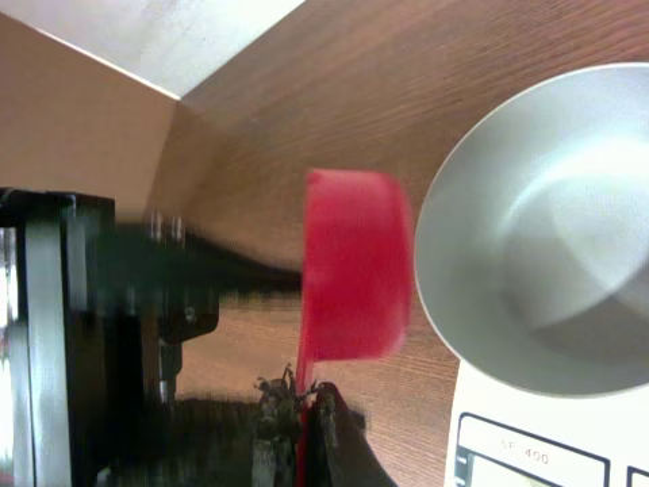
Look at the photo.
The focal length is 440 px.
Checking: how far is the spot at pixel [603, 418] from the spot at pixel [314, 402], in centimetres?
approx 15.5 cm
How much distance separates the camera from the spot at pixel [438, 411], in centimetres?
About 26.2 cm.
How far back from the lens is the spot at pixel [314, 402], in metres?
The spot at pixel [314, 402] sits about 0.086 m away.
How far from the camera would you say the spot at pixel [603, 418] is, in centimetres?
It's roughly 18.1 cm from the lens.
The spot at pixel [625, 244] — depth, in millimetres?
It's roughly 178 mm from the lens.
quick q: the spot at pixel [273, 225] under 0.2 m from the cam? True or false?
false
